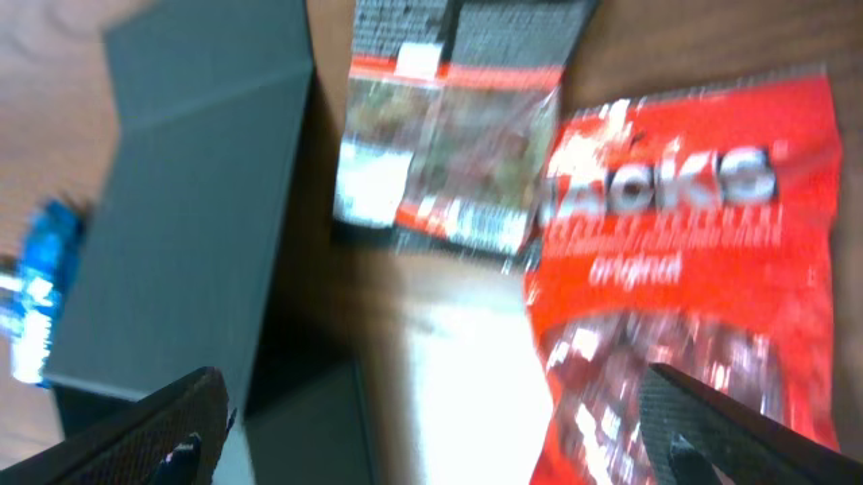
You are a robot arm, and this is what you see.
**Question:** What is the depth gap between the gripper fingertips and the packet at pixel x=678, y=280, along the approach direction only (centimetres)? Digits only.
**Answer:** 5.9

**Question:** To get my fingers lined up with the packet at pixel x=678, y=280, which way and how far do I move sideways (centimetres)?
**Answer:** 8.6 right

